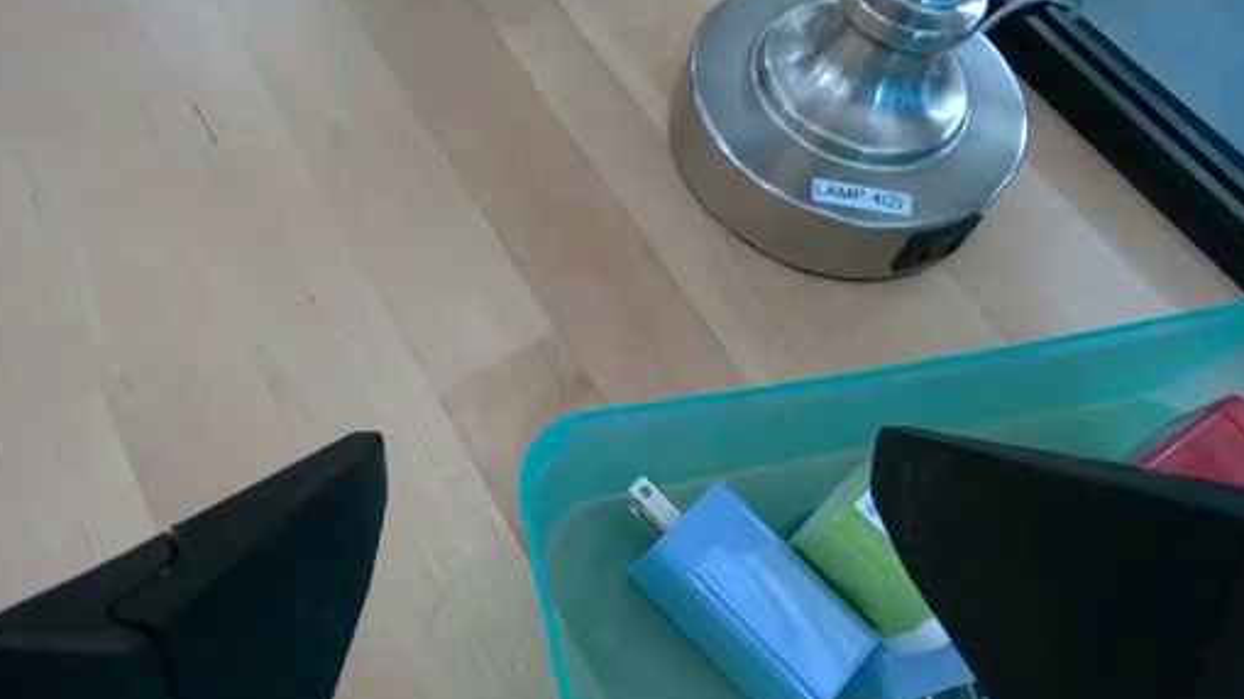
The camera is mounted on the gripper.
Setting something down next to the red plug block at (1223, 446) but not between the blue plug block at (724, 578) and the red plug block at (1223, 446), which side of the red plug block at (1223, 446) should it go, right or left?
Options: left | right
right
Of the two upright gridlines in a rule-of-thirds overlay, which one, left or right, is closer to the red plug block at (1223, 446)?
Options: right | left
right
